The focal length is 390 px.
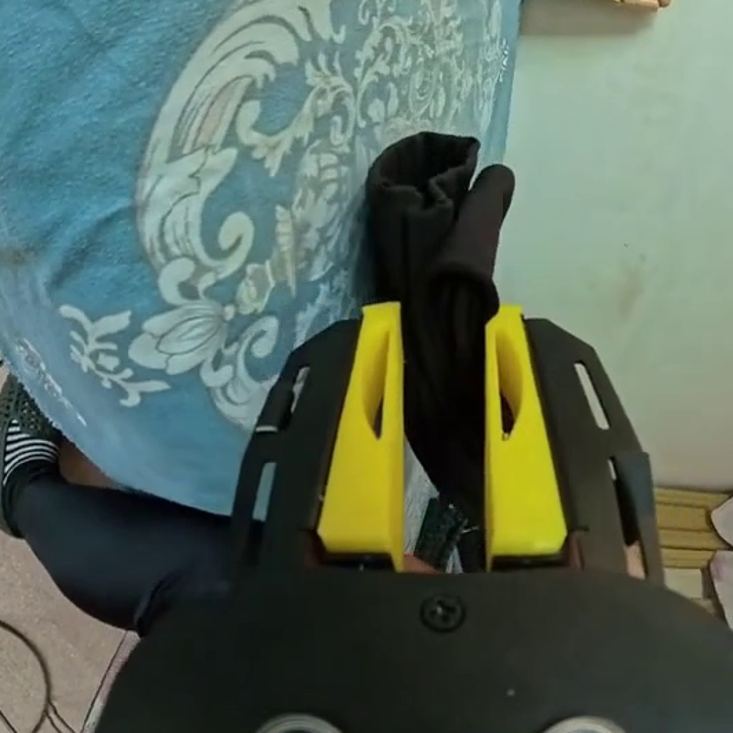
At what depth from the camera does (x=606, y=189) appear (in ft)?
3.274

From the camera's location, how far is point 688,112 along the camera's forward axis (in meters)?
0.700

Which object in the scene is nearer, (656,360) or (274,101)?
(274,101)

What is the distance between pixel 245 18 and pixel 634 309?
5.055 ft

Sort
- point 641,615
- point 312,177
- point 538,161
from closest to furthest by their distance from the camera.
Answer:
1. point 641,615
2. point 312,177
3. point 538,161

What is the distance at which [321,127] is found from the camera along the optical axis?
0.206 metres

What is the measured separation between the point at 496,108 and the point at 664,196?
0.660 m

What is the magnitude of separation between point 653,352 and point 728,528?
137.4 centimetres

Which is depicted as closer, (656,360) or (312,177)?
(312,177)

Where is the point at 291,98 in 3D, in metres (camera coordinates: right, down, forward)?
(-0.045, -0.137, 0.174)

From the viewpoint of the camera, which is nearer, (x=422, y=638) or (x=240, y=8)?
(x=422, y=638)

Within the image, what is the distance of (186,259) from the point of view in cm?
16.6

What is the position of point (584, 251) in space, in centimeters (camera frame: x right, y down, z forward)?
(76.5, -40.1, 118.9)

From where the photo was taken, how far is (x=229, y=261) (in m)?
0.184

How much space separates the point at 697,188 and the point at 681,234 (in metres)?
0.175

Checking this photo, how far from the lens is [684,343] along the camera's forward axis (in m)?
1.208

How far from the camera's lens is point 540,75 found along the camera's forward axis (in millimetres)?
854

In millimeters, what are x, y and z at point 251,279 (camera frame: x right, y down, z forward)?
(-62, -45, 201)

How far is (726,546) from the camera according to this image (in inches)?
59.27

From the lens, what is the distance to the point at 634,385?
4.852 feet

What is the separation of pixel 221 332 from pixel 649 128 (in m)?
1.267

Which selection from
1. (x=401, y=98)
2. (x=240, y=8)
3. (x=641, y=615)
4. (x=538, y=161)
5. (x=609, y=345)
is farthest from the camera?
(x=609, y=345)

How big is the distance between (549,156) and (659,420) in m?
1.392
